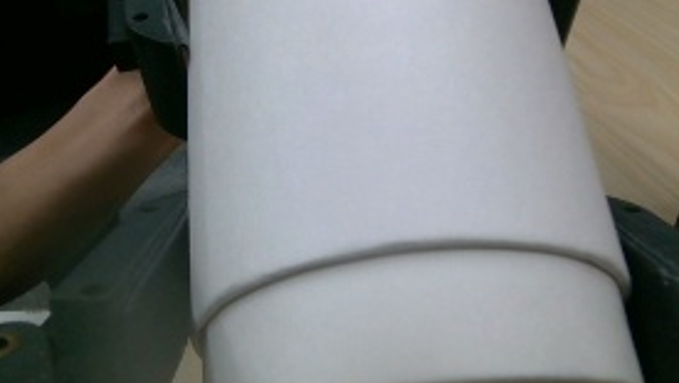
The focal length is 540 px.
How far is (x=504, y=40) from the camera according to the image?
2.77 inches

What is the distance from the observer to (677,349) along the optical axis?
6.4 centimetres

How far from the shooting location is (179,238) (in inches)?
2.94

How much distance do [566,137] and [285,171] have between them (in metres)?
0.038

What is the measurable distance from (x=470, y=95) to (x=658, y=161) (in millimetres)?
229

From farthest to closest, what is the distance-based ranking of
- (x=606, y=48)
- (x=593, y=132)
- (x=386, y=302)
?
(x=606, y=48) > (x=593, y=132) > (x=386, y=302)

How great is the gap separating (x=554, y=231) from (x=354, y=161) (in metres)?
0.025

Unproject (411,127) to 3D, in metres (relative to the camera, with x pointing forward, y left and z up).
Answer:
(0.062, -0.008, 0.007)

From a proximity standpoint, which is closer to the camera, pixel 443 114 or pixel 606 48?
pixel 443 114

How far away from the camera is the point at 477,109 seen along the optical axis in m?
0.065

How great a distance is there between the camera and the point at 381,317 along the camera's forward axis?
0.056 m

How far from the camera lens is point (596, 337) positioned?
0.202ft

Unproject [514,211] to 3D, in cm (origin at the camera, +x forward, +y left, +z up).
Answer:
(6.2, -2.0, -0.2)

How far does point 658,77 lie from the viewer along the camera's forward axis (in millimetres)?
307

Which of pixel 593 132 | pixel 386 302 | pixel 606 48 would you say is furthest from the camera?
pixel 606 48

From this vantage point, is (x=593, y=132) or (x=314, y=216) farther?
(x=593, y=132)

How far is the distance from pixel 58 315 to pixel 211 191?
0.023 meters

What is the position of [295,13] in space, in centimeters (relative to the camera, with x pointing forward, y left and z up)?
(7.0, 0.6, 2.3)

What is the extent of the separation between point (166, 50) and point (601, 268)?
7.5 centimetres

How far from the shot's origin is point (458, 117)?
64 mm

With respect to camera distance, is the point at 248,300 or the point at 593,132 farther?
the point at 593,132

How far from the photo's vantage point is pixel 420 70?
6.5cm

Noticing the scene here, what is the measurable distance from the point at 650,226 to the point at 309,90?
0.170 feet
